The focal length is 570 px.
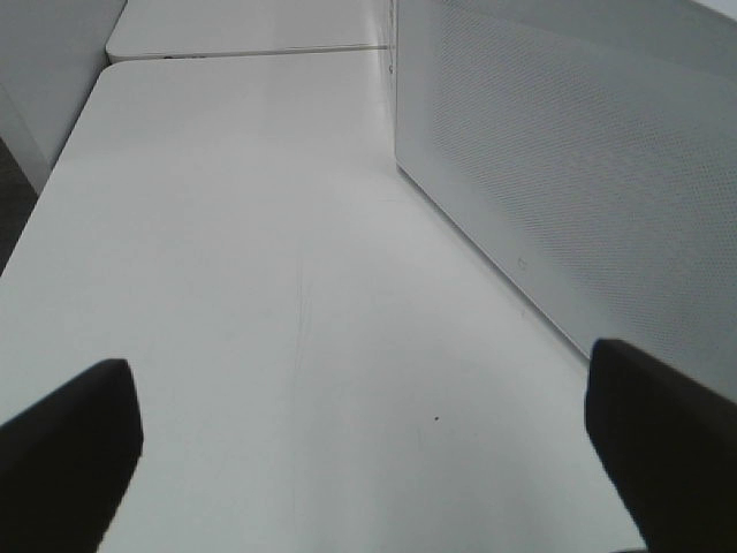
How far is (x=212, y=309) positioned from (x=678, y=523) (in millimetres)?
387

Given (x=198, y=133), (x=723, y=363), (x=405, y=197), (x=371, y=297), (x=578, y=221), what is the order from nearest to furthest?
(x=723, y=363) → (x=578, y=221) → (x=371, y=297) → (x=405, y=197) → (x=198, y=133)

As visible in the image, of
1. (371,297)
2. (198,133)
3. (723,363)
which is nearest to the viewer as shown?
(723,363)

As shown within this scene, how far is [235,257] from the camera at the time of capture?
1.560 ft

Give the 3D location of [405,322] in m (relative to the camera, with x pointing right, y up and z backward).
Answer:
(0.030, -0.053, -0.425)

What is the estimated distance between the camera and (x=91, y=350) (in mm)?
420

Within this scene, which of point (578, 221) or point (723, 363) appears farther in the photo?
point (578, 221)

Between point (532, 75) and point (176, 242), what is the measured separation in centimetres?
31.8

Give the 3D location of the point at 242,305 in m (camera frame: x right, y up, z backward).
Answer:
(-0.096, -0.042, -0.442)

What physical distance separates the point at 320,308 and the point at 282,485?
13.3 centimetres

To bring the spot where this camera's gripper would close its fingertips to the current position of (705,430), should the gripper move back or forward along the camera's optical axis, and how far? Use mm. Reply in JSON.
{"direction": "back", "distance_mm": 36}

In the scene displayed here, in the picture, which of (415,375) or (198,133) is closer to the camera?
(415,375)

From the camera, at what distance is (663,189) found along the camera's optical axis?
0.28 m

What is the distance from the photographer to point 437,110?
1.426ft

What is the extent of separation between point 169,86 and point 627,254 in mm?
529

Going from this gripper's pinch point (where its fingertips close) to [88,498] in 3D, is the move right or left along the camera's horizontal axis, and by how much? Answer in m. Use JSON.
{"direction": "left", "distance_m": 0.049}

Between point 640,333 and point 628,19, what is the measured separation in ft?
0.58

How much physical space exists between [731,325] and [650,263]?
0.05 m

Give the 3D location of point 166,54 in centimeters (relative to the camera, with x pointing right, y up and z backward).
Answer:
(-24.3, 23.9, -69.6)

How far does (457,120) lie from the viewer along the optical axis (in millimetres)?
414

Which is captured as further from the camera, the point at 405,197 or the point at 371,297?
the point at 405,197

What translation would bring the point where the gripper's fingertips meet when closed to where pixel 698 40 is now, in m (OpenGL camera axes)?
(0.136, 0.118, -0.114)

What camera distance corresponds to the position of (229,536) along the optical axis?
332mm

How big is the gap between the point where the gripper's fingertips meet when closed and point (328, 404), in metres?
0.27

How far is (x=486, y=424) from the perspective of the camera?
1.217ft

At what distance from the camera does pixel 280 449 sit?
365 mm

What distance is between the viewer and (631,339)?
0.34 m
